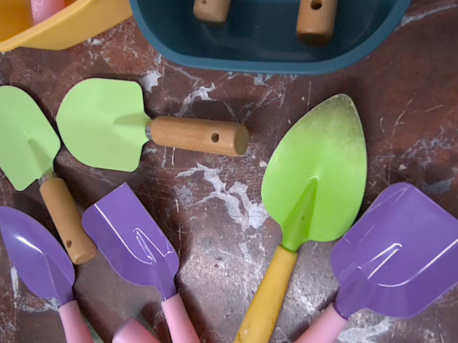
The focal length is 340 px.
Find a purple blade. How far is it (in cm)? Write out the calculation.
Pixel: (128, 237)
Edges: (100, 199), (171, 296)
Apparent span = √((171 - 100)² + (296 - 199)²) = 120 px
Actual span ≈ 10.0 cm
Depth = focal length × actual span / apparent span = 340 × 10.0 / 120 = 28.3 cm
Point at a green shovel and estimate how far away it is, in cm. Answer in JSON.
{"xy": [316, 175], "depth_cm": 25.0}
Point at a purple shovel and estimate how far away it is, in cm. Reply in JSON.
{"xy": [38, 256], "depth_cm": 34.7}
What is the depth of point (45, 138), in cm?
32.9
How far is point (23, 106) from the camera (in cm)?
33.2
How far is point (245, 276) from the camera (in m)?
0.28
